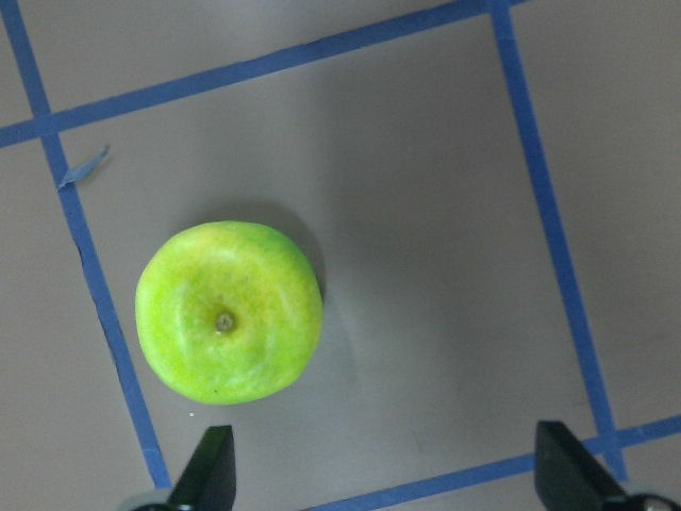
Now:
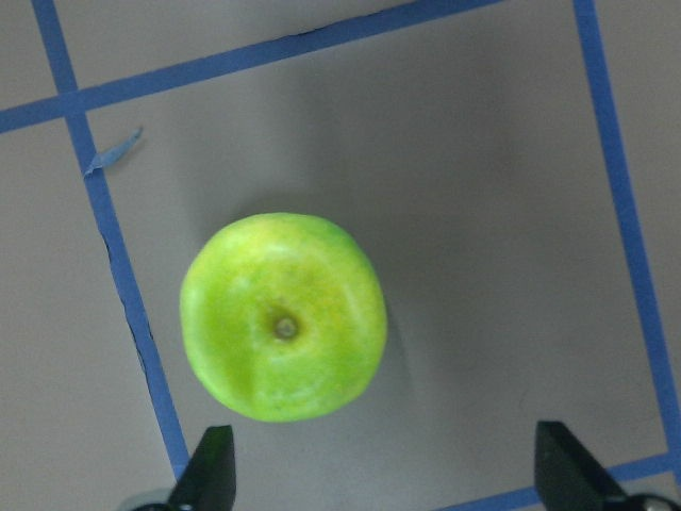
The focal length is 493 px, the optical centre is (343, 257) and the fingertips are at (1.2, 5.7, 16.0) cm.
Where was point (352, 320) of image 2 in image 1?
[283, 315]
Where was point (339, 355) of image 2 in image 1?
[271, 345]
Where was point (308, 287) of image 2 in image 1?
[243, 287]
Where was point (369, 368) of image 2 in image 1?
[300, 358]
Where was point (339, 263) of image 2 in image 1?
[273, 265]
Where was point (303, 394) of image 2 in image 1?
[238, 380]
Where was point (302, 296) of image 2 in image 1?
[238, 294]
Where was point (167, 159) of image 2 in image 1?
[131, 173]
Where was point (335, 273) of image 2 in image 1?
[268, 274]
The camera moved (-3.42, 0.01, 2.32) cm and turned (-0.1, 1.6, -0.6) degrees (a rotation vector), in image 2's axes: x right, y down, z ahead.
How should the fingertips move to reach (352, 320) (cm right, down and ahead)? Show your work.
Same point in image 1: (283, 315)
Lens distortion: small
With the camera's turn undone = (283, 315) rotated by (0.1, -1.6, 0.6) degrees = (268, 314)
Disparity in x = 268 − 352 = -84 px
Pixels from centre = 268 − 343 = -75 px
Depth = (focal length × move right − pixels from centre × move ahead) / disparity = (493 × (-3.42) − (-75) × 2.32) / (-84) = (-1686.06 − (-174)) / (-84) = -1512.06 / (-84) = 18.0 cm
Right of the camera = (x − centre x) × depth / focal length = (352 − 343) × 18.0 / 493 = 0.3 cm
Down from the camera = (y − centre y) × depth / focal length = (320 − 257) × 18.0 / 493 = 2.3 cm
From the fingertips = (right, down, depth) − fingertips = (0.3, 2.3, 18.0) − (1.2, 5.7, 16.0) = (-0.9, -3.4, 2.0) cm
If I closed now, would that point be between the fingertips? no
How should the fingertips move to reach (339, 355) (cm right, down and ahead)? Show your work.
Same point in image 1: (271, 345)
Lens distortion: small
With the camera's turn undone = (271, 345) rotated by (0.1, -1.6, 0.6) degrees = (256, 344)
Disparity in x = 256 − 339 = -83 px
Pixels from centre = 256 − 343 = -87 px
Depth = (focal length × move right − pixels from centre × move ahead) / disparity = (493 × (-3.42) − (-87) × 2.32) / (-83) = (-1686.06 − (-201.84)) / (-83) = -1484.22 / (-83) = 17.9 cm
Right of the camera = (x − centre x) × depth / focal length = (339 − 343) × 17.9 / 493 = -0.1 cm
Down from the camera = (y − centre y) × depth / focal length = (355 − 257) × 17.9 / 493 = 3.6 cm
From the fingertips = (right, down, depth) − fingertips = (-0.1, 3.6, 17.9) − (1.2, 5.7, 16.0) = (-1.3, -2.1, 1.9) cm
If I closed now, would that point be between the fingertips? no
